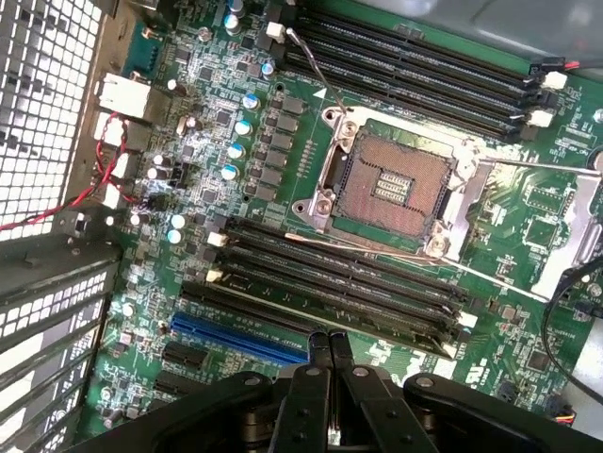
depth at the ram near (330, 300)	223 millimeters.
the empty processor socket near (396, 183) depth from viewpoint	214 millimeters.
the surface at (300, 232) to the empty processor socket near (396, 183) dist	62 millimeters.
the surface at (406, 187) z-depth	214 millimeters.
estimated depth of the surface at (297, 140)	214 millimeters.
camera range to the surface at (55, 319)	177 millimeters.
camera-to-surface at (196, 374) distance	234 millimeters.
